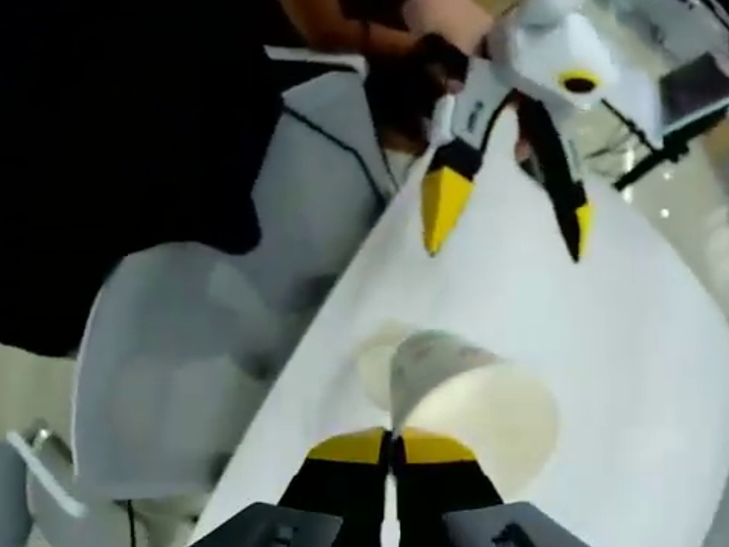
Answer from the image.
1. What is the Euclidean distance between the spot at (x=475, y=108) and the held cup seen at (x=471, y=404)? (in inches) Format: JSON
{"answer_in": 6.5}
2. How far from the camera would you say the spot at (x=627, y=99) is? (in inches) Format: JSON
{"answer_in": 14.0}
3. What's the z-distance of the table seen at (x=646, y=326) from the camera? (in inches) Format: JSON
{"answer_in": 15.2}
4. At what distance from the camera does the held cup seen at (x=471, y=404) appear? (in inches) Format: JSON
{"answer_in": 3.9}
